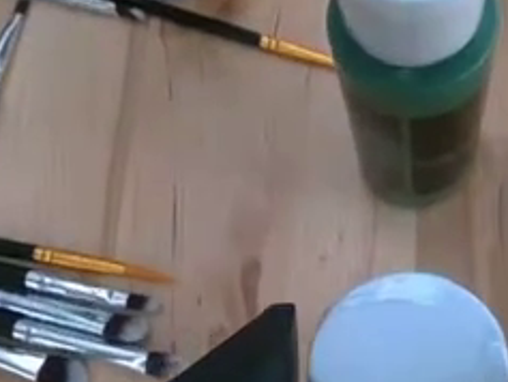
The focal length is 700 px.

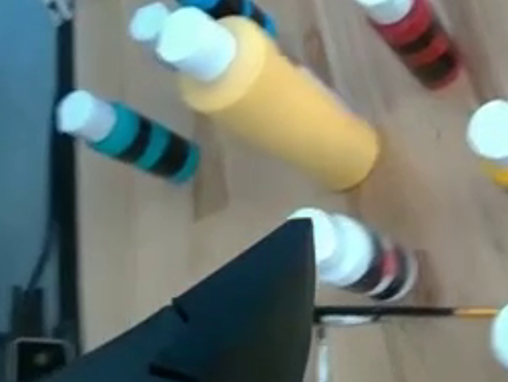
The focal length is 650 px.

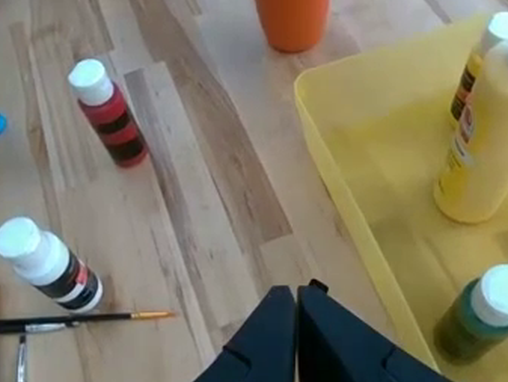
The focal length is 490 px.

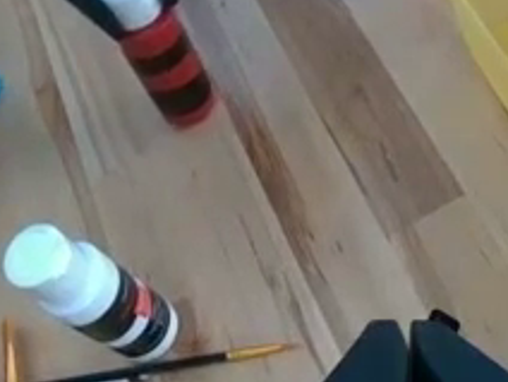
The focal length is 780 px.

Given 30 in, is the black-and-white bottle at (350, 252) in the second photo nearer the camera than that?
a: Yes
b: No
a
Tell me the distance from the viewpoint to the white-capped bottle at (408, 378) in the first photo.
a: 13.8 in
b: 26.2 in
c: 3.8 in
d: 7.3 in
c
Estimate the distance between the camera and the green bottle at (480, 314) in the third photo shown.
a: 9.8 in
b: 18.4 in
a
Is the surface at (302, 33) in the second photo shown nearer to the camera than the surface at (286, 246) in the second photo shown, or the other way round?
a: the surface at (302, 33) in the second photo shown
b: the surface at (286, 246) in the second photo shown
b
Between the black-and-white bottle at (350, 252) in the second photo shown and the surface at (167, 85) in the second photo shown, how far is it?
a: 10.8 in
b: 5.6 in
a
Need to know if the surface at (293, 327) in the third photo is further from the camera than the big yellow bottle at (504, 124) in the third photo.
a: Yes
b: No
b
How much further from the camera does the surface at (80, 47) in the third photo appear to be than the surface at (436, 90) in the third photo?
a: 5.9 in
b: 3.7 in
b
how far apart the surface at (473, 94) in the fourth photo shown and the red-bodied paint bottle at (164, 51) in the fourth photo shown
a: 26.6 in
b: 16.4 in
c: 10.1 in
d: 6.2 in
d
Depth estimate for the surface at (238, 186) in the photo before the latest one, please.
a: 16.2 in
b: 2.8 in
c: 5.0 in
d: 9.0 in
a
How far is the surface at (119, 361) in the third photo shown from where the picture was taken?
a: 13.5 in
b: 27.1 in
a
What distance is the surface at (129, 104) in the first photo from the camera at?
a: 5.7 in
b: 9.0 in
b
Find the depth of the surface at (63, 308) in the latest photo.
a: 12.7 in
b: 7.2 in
a
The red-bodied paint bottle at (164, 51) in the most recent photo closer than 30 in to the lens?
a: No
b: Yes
b
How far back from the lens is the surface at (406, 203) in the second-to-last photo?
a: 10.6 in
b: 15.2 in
b
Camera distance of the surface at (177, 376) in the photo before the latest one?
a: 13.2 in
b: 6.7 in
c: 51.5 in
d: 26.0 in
a
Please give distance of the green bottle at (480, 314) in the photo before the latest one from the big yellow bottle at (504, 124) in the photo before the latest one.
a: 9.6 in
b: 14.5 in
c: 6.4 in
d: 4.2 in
d
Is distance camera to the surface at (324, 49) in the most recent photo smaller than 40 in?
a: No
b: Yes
b
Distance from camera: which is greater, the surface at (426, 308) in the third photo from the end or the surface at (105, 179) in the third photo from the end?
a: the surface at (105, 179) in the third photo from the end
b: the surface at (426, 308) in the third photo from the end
a
